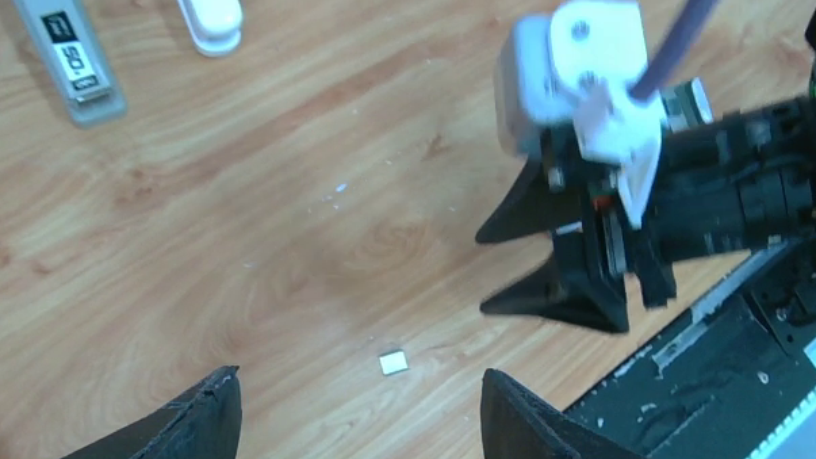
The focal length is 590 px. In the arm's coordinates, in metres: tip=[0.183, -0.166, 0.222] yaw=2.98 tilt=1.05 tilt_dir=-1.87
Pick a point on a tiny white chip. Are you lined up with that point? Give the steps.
Tiny white chip: pixel (391, 363)
Where the gripper would land if it went straight down: (273, 384)
Gap right in the image ≈ 0.076 m
Gap up in the image ≈ 0.014 m
Image right, in the arm's axes = (cos(yaw), sin(yaw)) = (cos(2.98), sin(2.98)) = (-0.987, 0.161)
Image up, in the arm's axes = (-sin(yaw), cos(yaw)) = (-0.161, -0.987)
Move = gap right · image right + gap up · image up = 0.076 · (-0.987, 0.161) + 0.014 · (-0.161, -0.987) = (-0.077, -0.002) m
New position = tip + move = (0.183, -0.166) + (-0.077, -0.002) = (0.106, -0.168) m
Distance to move = √((-0.077)² + (-0.002)²) = 0.077 m
Lined up (within 0.02 m)? 0.077 ≥ 0.02, so no
